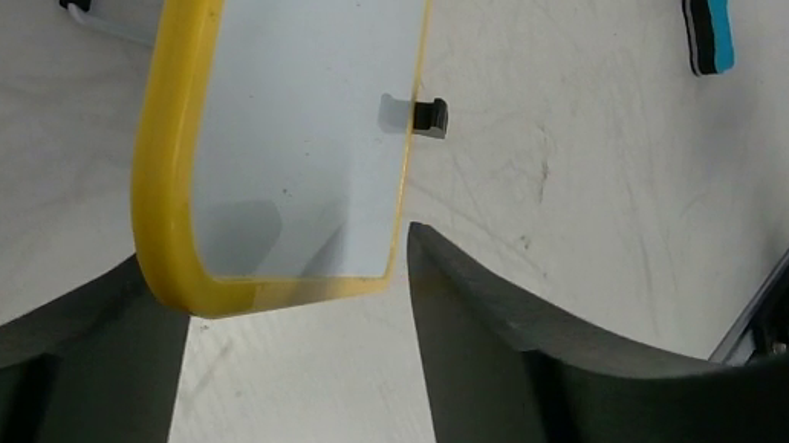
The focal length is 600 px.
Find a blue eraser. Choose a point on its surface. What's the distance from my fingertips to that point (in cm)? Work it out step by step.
Where the fingertips would meet: at (301, 237), depth: about 14.9 cm
Blue eraser: at (704, 5), depth: about 47.5 cm
Forward = object depth - fingertip depth = 47.5 - 14.9 = 32.6 cm
Right of the fingertips: about 31.9 cm
Down from the fingertips: about -14.8 cm
Distance = sqrt(forward^2 + right^2 + down^2) = sqrt(32.6^2 + 31.9^2 + (-14.8)^2) = 48.0 cm
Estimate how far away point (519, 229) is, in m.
0.355
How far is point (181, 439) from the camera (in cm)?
23.4
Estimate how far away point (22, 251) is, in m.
0.201
